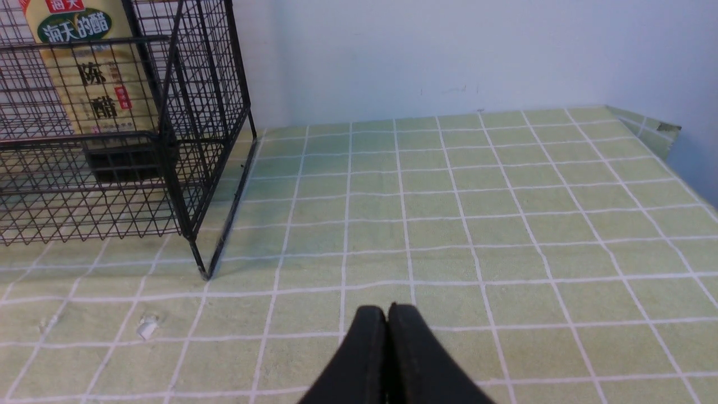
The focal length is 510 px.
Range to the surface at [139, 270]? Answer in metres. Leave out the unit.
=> 0.40
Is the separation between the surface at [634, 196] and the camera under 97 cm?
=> yes
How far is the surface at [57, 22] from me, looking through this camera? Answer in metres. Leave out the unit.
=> 0.34
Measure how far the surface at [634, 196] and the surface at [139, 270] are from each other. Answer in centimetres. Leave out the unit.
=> 42
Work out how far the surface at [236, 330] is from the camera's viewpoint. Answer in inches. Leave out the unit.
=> 14
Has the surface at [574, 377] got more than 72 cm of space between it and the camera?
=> no
